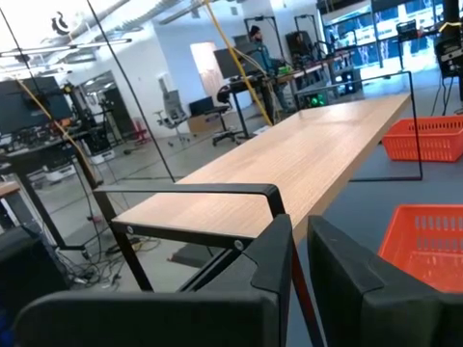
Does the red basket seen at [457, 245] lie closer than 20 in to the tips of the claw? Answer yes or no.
Yes.
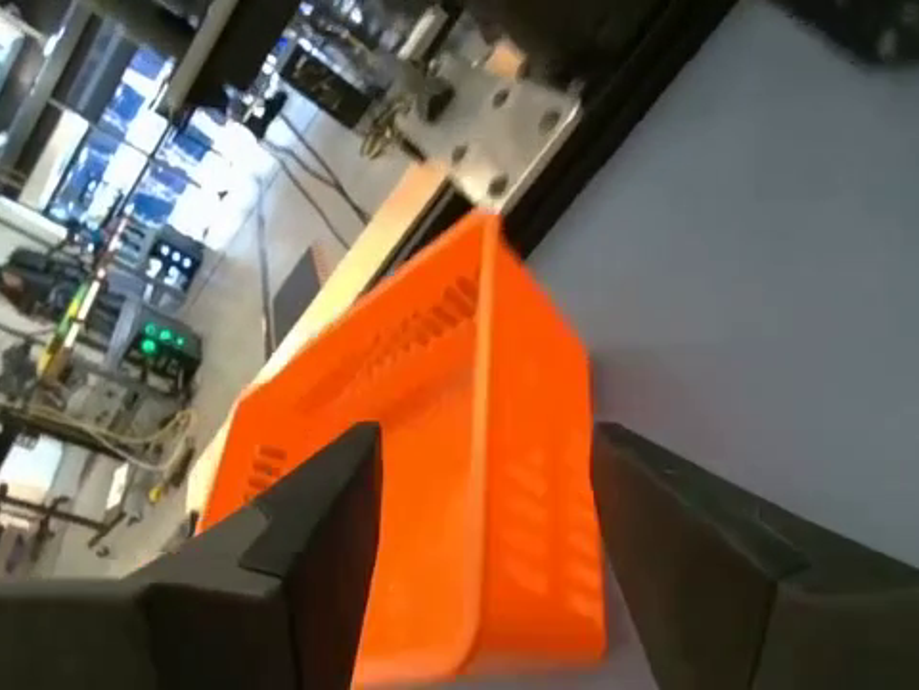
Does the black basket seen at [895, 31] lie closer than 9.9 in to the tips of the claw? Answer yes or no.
Yes.
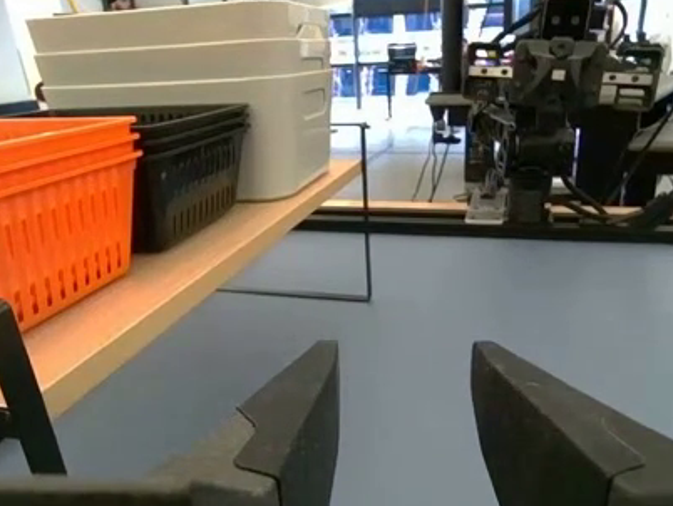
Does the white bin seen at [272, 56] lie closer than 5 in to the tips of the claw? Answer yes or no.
No.
